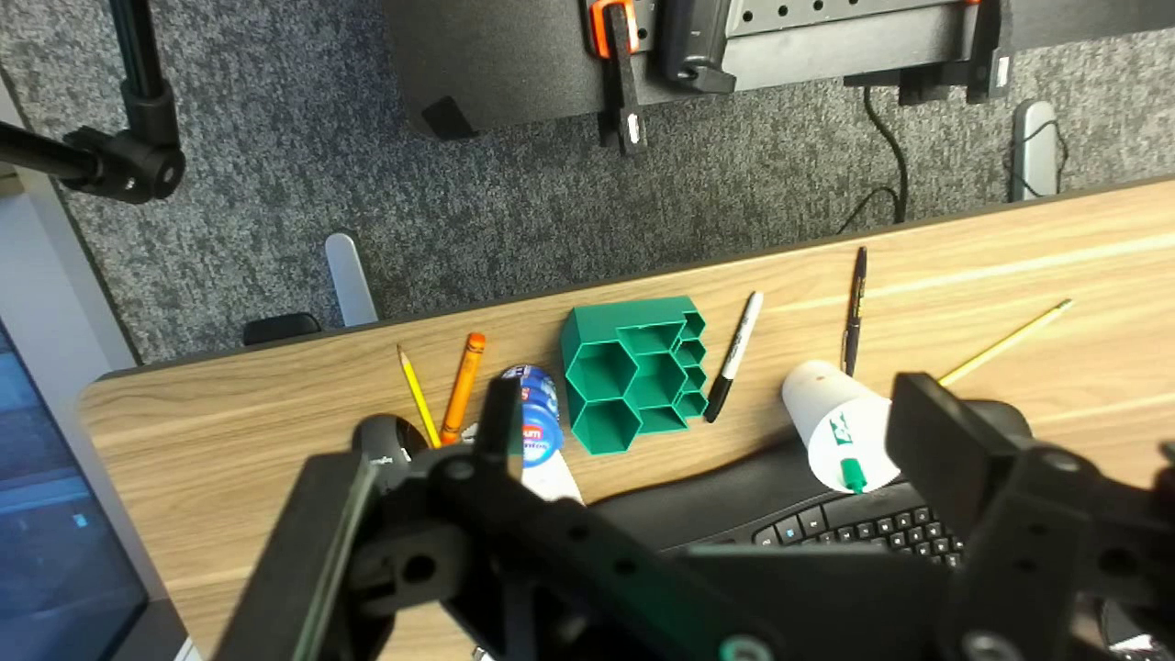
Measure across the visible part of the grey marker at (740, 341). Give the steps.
Actual span: about 13.6 cm
Edges: (707, 420), (761, 292)
Apparent span = sqrt((761 - 707)^2 + (420 - 292)^2) = 139 px
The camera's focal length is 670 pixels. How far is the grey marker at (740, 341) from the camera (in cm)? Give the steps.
Distance = focal length * actual span / apparent span = 670 * 13.6 / 139 = 65.6 cm
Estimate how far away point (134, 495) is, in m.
0.655
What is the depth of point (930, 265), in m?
0.634
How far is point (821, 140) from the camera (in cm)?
134.4
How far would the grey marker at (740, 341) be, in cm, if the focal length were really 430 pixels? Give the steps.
Distance = focal length * actual span / apparent span = 430 * 13.6 / 139 = 42.1 cm
